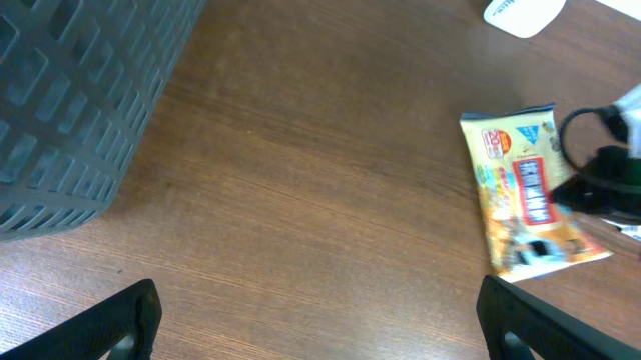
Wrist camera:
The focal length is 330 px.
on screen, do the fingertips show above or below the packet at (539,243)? below
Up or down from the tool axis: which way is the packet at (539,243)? down
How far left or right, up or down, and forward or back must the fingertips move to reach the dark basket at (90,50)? 13.2 cm left, 5.8 cm up and 12.9 cm forward
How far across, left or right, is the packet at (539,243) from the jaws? 27.1 cm right
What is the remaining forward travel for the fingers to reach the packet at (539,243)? 25.4 cm
